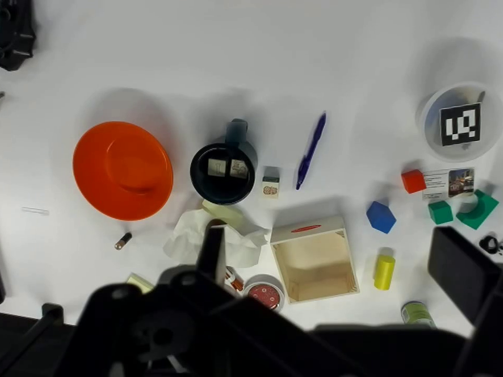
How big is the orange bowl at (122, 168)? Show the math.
Real span ≈ 18.4 cm
Opposite edges: (85, 133), (160, 208)
Span in pixels = √((160 - 85)² + (208 - 133)²) = 106 px
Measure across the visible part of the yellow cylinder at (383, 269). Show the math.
Real span ≈ 6.5 cm
Opposite edges: (380, 289), (386, 255)
Span in pixels = √((386 - 380)² + (289 - 255)²) = 35 px
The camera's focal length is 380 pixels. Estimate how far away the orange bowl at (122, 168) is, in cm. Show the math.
Depth = focal length · real span / span in pixels = 380 · 18.4 / 106 = 66.0 cm
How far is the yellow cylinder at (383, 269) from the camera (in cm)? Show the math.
Depth = focal length · real span / span in pixels = 380 · 6.5 / 35 = 70.6 cm
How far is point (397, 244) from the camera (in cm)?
71.6
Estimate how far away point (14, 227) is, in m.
0.801
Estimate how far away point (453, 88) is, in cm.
54.1
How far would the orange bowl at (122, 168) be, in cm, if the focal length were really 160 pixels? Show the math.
Depth = focal length · real span / span in pixels = 160 · 18.4 / 106 = 27.8 cm
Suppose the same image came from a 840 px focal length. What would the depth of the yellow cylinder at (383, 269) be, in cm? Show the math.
Depth = focal length · real span / span in pixels = 840 · 6.5 / 35 = 156.0 cm
